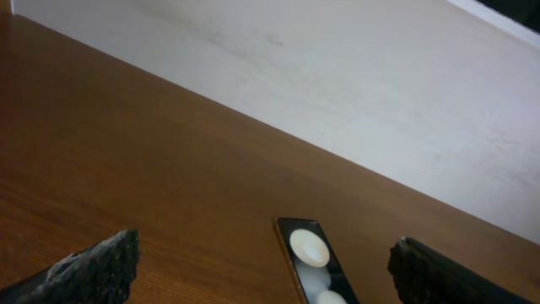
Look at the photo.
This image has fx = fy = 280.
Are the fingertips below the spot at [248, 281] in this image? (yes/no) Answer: no
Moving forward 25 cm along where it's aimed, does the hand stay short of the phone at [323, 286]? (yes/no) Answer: no
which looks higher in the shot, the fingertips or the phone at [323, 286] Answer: the fingertips
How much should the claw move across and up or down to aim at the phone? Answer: 6.0 cm to the right / 19.8 cm down
